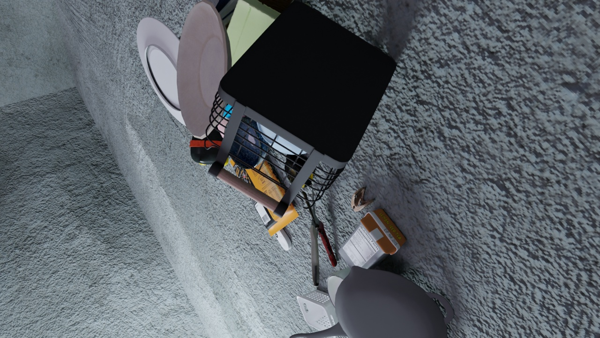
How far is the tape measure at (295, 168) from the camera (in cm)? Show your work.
Opposite edges: (303, 154), (303, 188)
Real span across the view ≈ 6.8 cm
Span in pixels = 188 - 154 = 34 px
Focal length ≈ 430 px
Depth = focal length · real span / span in pixels = 430 · 6.8 / 34 = 86.0 cm
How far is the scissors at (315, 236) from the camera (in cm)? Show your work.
Opposite edges: (306, 193), (317, 286)
Real span across the view ≈ 18.0 cm
Span in pixels = √((317 - 306)² + (286 - 193)²) = 94 px
Depth = focal length · real span / span in pixels = 430 · 18.0 / 94 = 82.3 cm
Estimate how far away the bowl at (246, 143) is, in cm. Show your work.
Opposite edges: (256, 122), (239, 166)
Real span across the view ≈ 10.4 cm
Span in pixels = √((256 - 239)² + (166 - 122)²) = 47 px
Depth = focal length · real span / span in pixels = 430 · 10.4 / 47 = 95.1 cm
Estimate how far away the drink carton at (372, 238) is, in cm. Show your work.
Opposite edges: (345, 261), (393, 221)
Real span across the view ≈ 10.6 cm
Span in pixels = √((393 - 345)² + (261 - 221)²) = 62 px
Depth = focal length · real span / span in pixels = 430 · 10.6 / 62 = 73.5 cm
